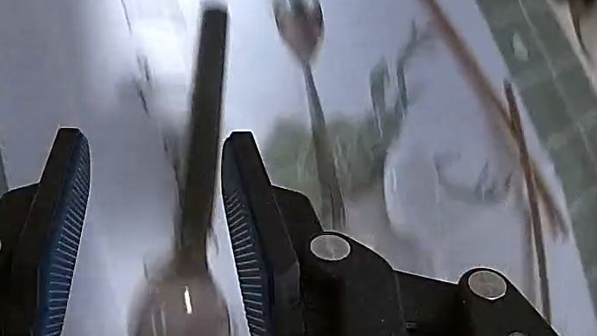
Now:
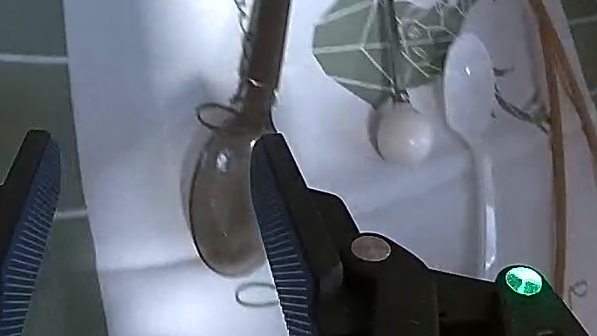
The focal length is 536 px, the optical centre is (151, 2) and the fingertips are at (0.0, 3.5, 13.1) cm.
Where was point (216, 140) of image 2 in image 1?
[157, 296]
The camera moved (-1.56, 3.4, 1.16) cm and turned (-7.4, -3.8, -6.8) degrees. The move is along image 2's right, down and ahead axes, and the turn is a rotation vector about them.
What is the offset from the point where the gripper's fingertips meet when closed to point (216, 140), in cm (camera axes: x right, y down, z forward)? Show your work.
Match in image 1: (157, 296)
Lens distortion: too large to triangulate
Depth ≈ 16.6 cm
Right of the camera ≈ 2.1 cm
Down from the camera ≈ 4.4 cm
Offset = (right, down, depth) - fingertips = (2.1, 4.4, 16.6) - (0.0, 3.5, 13.1) = (2.1, 0.9, 3.5) cm
Between the fingers? no
